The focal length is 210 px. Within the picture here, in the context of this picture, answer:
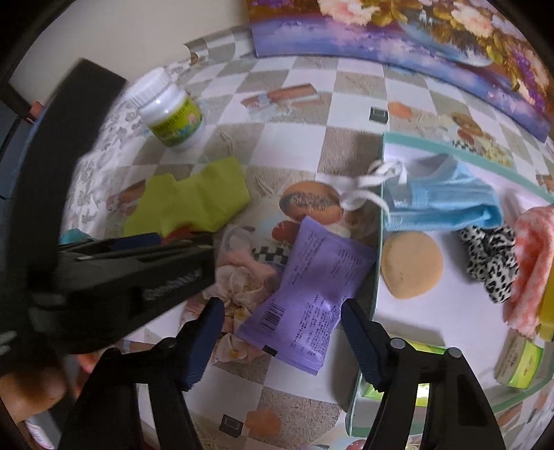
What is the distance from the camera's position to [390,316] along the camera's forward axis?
135mm

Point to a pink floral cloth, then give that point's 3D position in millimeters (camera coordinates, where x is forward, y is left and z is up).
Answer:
(239, 283), at (151, 30, -29)

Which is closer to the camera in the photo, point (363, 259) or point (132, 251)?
point (132, 251)

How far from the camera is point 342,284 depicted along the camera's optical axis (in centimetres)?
13.8

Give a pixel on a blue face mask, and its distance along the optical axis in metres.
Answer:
(443, 200), 0.103 metres

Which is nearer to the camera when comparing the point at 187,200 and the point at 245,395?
the point at 245,395

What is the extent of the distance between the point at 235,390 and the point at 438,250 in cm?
19.5

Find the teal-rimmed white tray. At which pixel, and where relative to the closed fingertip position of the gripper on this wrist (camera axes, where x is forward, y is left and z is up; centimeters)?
[377,277], offset (-0.9, -5.8, 1.6)

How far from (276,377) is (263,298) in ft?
0.221

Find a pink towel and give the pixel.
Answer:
(533, 262)

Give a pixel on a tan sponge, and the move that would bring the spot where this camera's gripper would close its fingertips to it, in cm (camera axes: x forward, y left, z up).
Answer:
[411,264], offset (-0.4, -8.9, 2.2)

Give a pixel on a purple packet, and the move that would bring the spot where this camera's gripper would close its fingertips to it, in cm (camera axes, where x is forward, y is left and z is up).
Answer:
(311,290), offset (0.9, -2.0, 0.5)

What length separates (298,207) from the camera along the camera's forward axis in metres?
0.175

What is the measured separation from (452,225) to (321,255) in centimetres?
9.4

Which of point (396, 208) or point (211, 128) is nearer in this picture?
point (396, 208)

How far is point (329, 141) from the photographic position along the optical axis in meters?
0.186

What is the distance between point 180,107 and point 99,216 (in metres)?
0.213

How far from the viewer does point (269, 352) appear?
13.1 cm

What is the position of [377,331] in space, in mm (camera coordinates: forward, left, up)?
(79, -42, -37)

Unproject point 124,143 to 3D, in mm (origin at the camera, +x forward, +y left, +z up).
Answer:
(276, 284, 182)

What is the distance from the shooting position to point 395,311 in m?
0.135

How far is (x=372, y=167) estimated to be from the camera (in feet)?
0.449

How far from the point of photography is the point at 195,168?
21.1 cm
